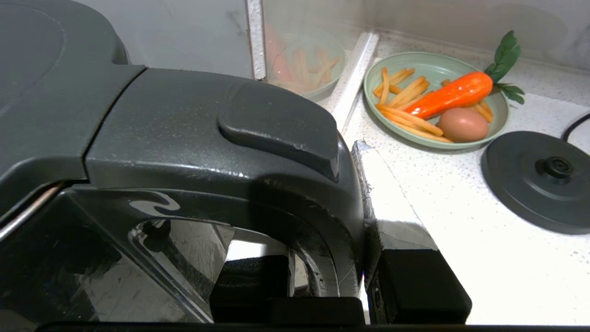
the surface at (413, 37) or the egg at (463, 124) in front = The egg at (463, 124).
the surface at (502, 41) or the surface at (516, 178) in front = The surface at (516, 178).
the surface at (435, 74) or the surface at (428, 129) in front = The surface at (428, 129).
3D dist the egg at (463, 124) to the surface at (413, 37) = 0.188 m.
